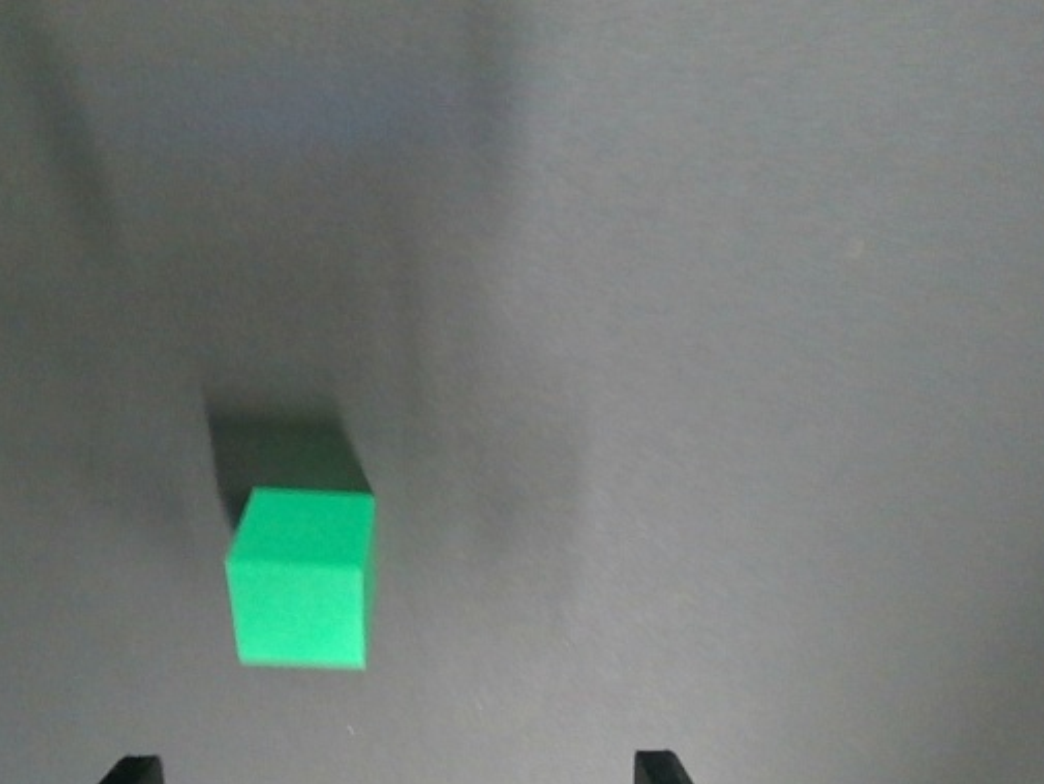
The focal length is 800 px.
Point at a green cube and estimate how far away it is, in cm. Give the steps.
Pixel: (302, 576)
Endpoints: (297, 664), (303, 491)
Apparent size = √((303 - 297)² + (664 - 491)²) = 173 px
Physical size ≈ 4.7 cm
Distance = focal length · physical size / apparent size = 800 · 4.7 / 173 = 21.7 cm
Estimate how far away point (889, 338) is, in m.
0.20
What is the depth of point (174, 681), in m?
0.27
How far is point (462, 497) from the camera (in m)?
0.23
